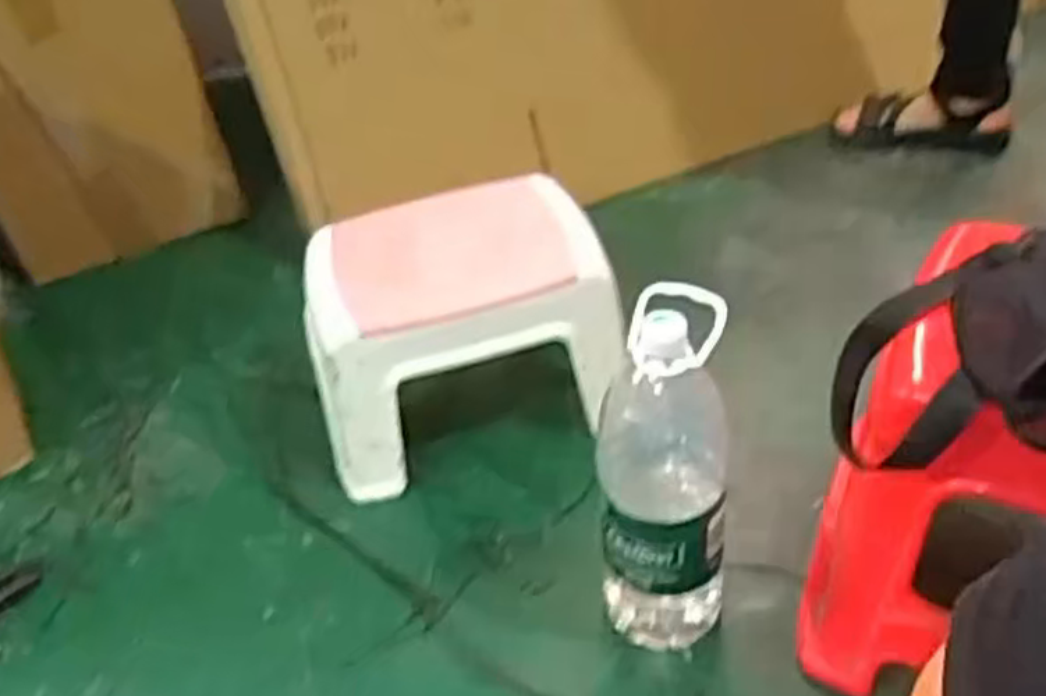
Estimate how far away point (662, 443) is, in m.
0.75
